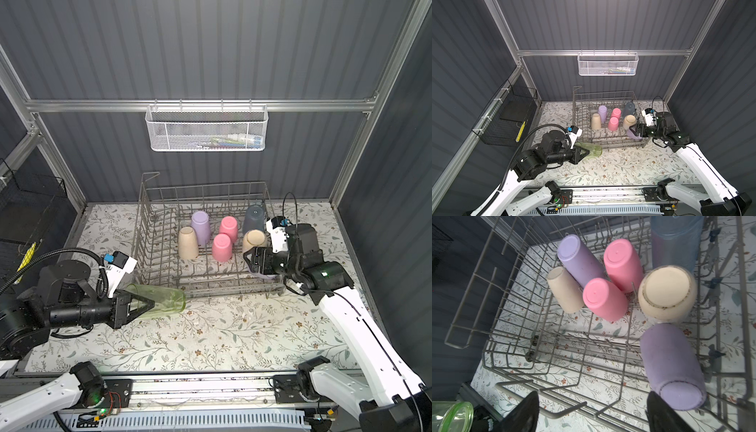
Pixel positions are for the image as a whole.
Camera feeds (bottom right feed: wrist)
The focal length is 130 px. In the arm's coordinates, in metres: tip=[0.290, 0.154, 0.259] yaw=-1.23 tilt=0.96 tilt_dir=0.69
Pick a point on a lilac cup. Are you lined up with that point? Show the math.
Lilac cup: pixel (671, 367)
Going straight down, the gripper lands at: (637, 388)
Offset right in the image ≈ 0.060 m
Offset up in the image ≈ 0.025 m
Image right, in the arm's axes = (cos(yaw), sin(yaw)) = (cos(-1.23), sin(-1.23)) = (0.334, -0.942)
Image up, in the arm's axes = (-sin(yaw), cos(yaw)) = (0.942, 0.334)
Move = offset right × image right + offset up × image up = 0.060 × (0.334, -0.942) + 0.025 × (0.942, 0.334) = (0.044, -0.048) m
Goal = tip + move = (0.290, 0.154) + (0.044, -0.048) = (0.334, 0.106) m
Distance to move = √(0.044² + (-0.048)²) = 0.065 m
Lined up (within 0.02 m)? 0.065 ≥ 0.02, so no
